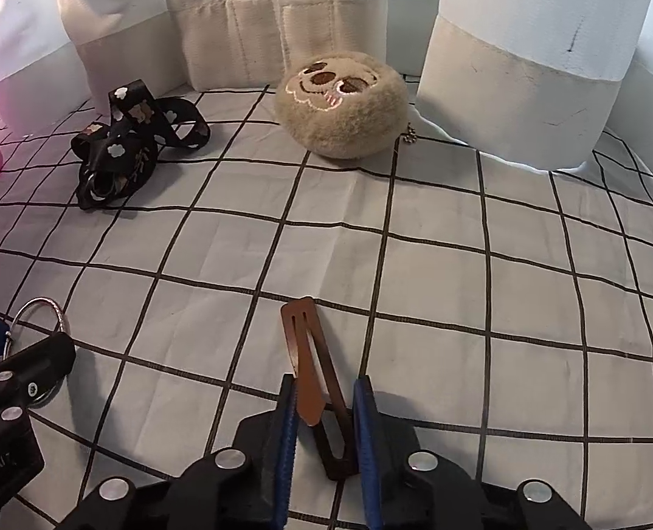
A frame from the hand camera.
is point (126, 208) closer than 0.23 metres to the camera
yes
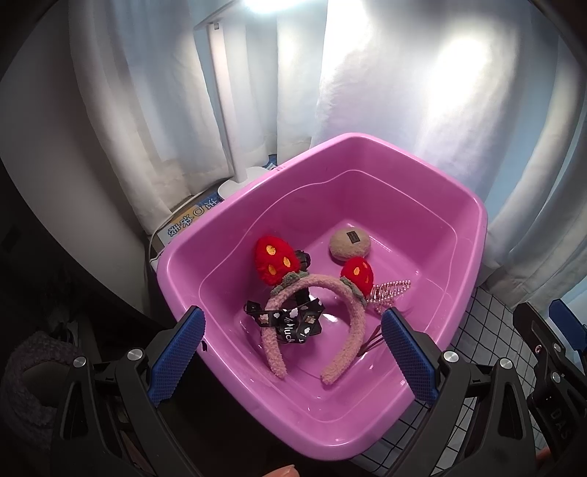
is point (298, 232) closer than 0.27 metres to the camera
no
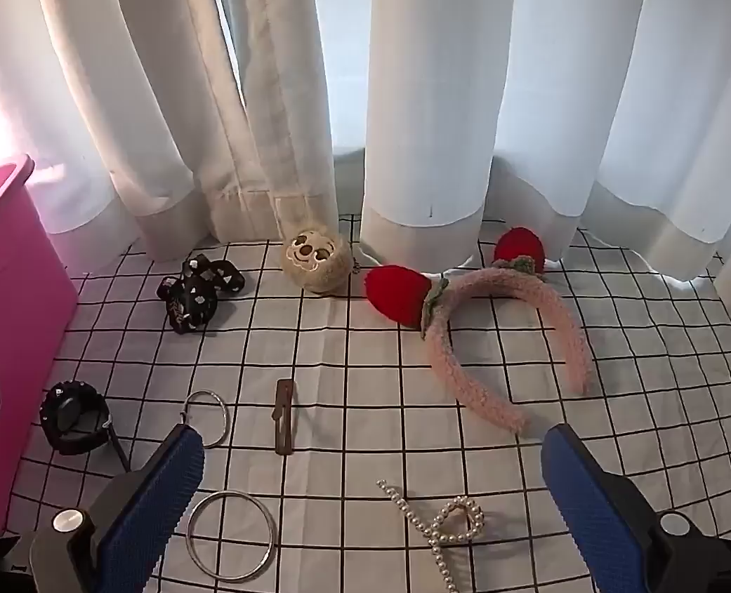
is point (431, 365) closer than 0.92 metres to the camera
yes
